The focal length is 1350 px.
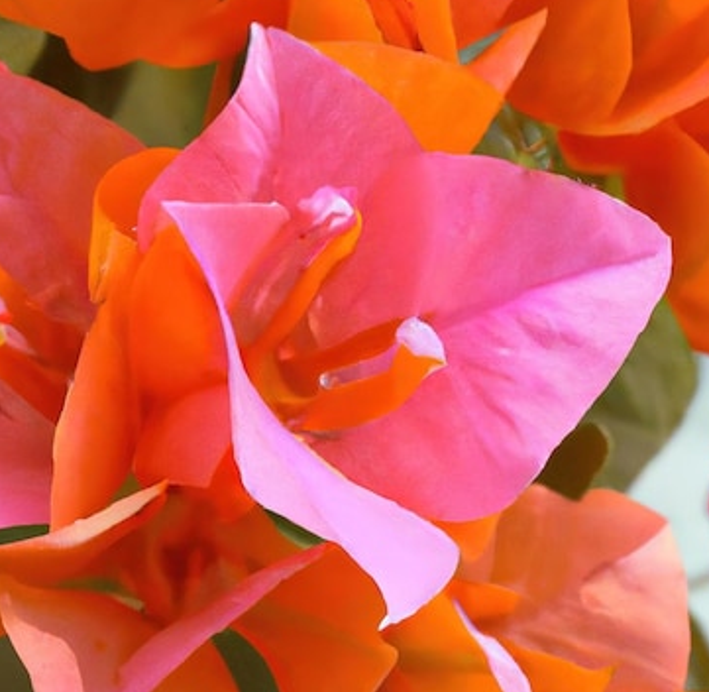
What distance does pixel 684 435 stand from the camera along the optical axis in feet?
1.06

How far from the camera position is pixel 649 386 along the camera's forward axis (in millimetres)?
240

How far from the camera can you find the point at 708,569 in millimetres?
297

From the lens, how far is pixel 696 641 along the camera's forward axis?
249 mm

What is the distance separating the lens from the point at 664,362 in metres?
0.24

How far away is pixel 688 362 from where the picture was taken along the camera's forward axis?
9.8 inches

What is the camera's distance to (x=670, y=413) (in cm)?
25

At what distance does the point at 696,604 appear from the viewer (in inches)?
11.6
